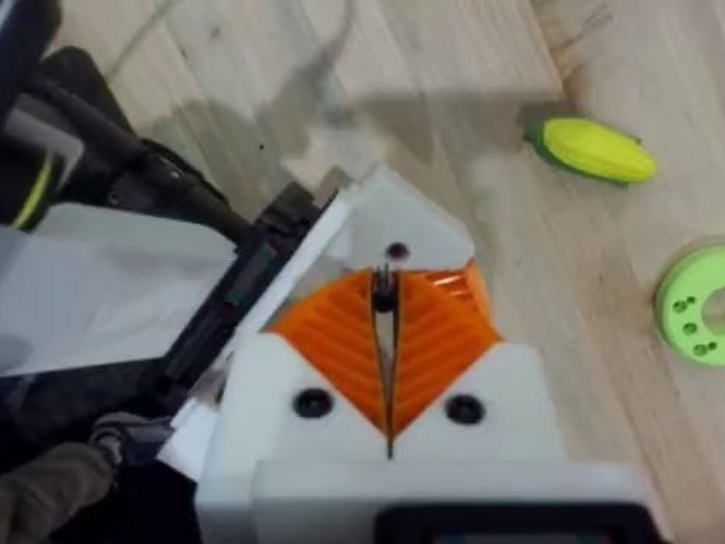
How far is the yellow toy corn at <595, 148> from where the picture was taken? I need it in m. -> 0.358 m
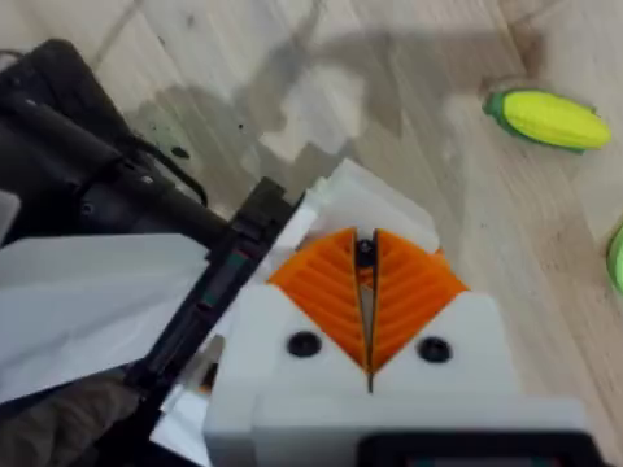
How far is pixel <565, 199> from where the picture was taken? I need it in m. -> 0.359 m
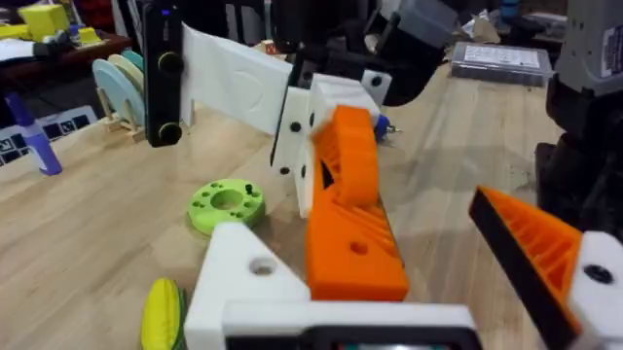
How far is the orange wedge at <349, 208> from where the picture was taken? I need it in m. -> 0.169 m
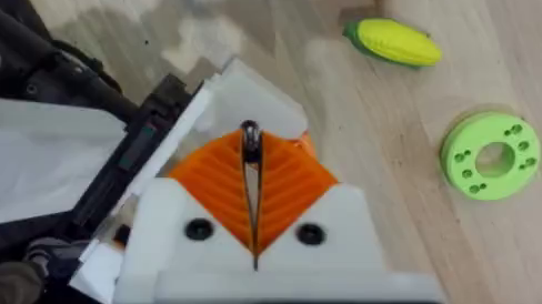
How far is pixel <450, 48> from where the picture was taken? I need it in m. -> 0.393 m
